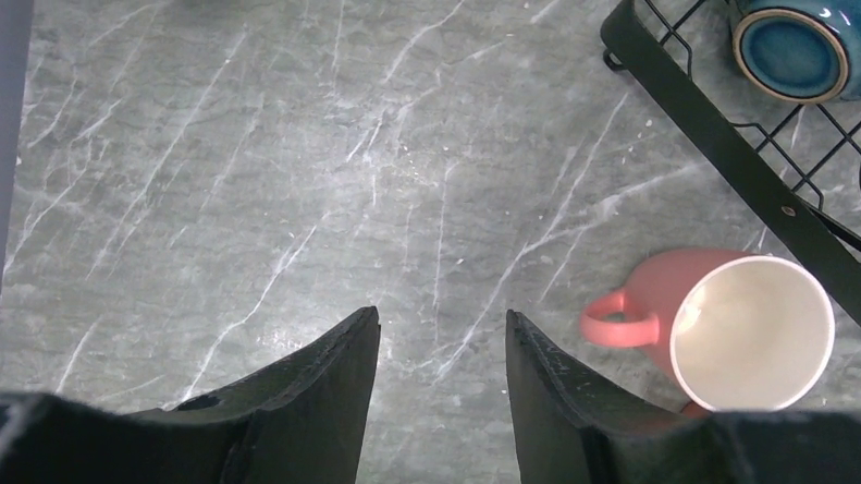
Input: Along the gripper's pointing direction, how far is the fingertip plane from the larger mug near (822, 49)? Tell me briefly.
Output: 141 millimetres from the fingertips.
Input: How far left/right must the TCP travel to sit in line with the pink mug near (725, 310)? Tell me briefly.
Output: Roughly 180 millimetres to the right.
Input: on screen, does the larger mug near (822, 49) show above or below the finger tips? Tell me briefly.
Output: The larger mug near (822, 49) appears above the finger tips in the frame.
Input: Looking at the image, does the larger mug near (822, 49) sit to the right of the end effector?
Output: yes
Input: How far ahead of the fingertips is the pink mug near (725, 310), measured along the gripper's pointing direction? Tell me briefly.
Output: 92 millimetres ahead.
